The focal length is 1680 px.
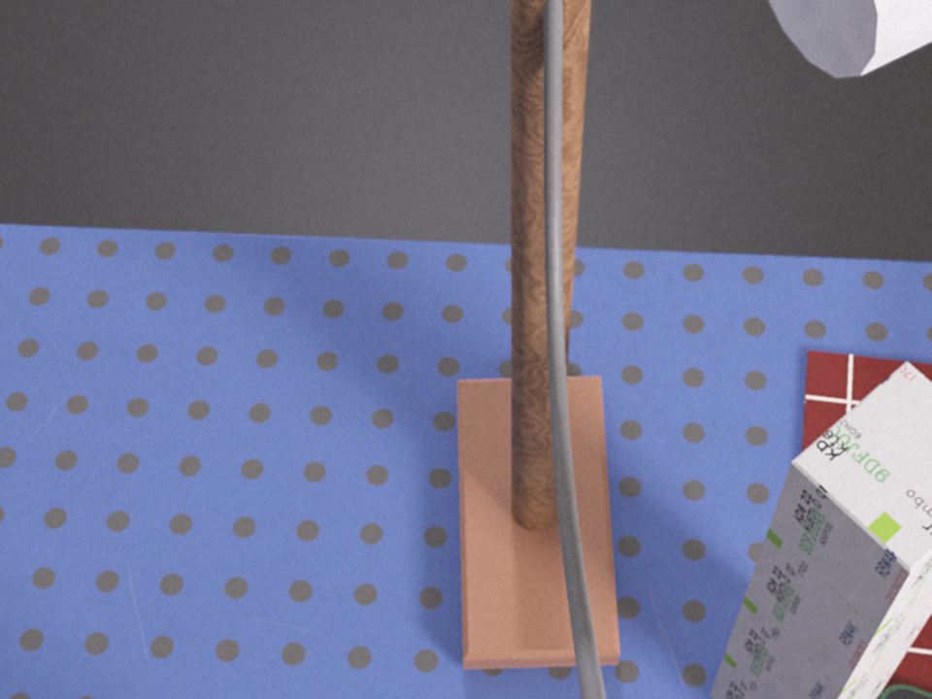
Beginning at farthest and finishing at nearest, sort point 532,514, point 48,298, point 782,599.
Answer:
point 48,298, point 532,514, point 782,599

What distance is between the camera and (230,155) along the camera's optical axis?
185.6 centimetres

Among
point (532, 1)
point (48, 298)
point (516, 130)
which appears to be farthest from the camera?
point (48, 298)

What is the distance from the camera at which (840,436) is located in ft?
1.407

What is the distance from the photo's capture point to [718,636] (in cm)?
61.5

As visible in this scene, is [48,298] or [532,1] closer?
[532,1]

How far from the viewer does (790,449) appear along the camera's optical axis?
2.132 feet

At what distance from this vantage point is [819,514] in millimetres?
432

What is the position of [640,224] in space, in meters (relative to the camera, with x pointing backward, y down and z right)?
(-1.800, -0.134, 0.187)

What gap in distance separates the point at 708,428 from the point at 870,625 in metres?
0.210

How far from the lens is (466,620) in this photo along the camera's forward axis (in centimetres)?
60.5

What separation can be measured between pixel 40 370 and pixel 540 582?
0.727 ft

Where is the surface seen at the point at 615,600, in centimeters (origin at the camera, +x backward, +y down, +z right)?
(-60.8, 9.1, 5.4)

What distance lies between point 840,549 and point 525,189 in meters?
0.124

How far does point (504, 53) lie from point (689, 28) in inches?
8.48

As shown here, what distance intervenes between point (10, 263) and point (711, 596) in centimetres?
31.8

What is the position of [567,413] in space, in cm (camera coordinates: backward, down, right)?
(-39.3, 1.5, 2.4)

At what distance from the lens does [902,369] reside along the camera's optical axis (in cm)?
43.8

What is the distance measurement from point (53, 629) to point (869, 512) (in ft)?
1.086

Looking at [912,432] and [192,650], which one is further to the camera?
[192,650]

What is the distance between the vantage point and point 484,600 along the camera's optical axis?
60.8cm

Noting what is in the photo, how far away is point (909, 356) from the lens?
668 mm

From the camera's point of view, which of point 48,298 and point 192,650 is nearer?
point 192,650
